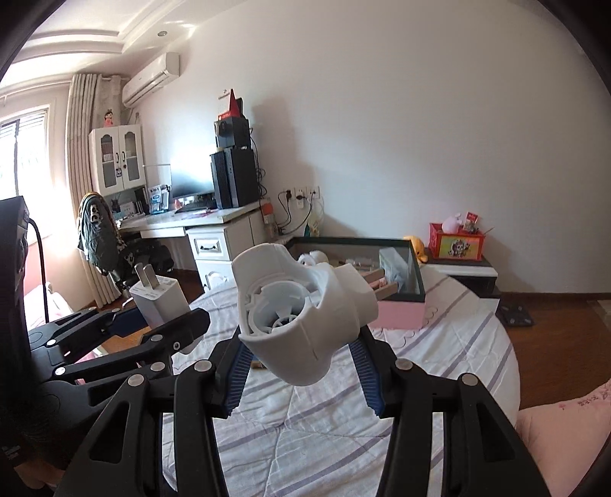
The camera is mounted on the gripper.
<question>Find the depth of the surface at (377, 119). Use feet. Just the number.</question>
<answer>4.0</answer>
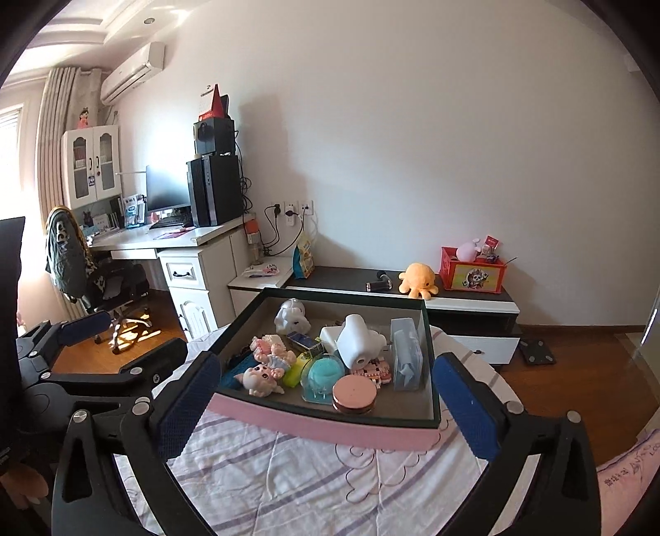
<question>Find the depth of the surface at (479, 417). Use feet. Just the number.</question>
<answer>0.2</answer>
